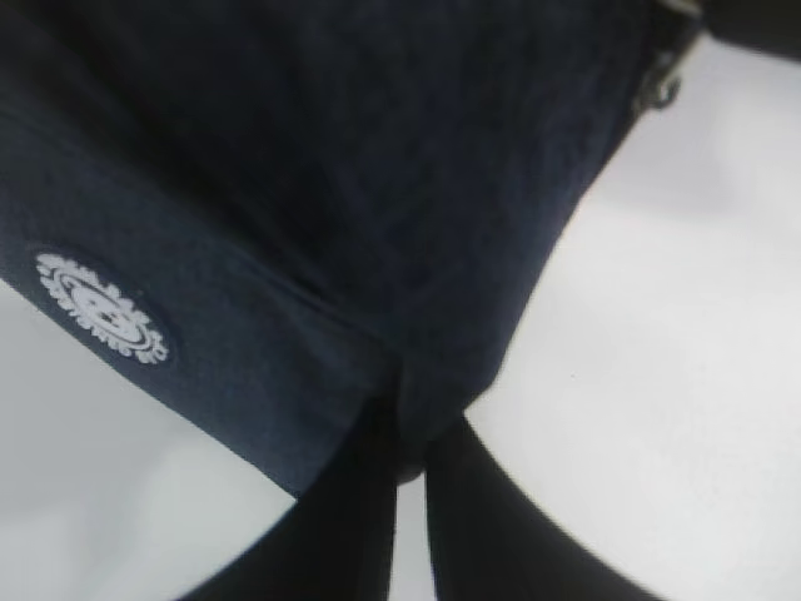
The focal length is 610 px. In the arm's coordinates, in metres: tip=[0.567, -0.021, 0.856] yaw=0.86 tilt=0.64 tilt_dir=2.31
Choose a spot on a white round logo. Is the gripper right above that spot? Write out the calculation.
White round logo: at (103, 309)
Where the gripper would land: (383, 455)
Gap right in the image: about -0.070 m
Gap up in the image: about 0.034 m
Image right, in the arm's axes = (cos(yaw), sin(yaw)) = (cos(0.86), sin(0.86)) = (0.652, 0.758)
Image up, in the arm's axes = (-sin(yaw), cos(yaw)) = (-0.758, 0.652)
Move = gap right * image right + gap up * image up = -0.070 * (0.652, 0.758) + 0.034 * (-0.758, 0.652) = (-0.071, -0.031) m
New position = tip + move = (0.567, -0.021) + (-0.071, -0.031) = (0.496, -0.052) m
Length of the move = sqrt((-0.071)^2 + (-0.031)^2) = 0.077 m
Lined up (within 0.02 m)? 0.077 >= 0.02, so no
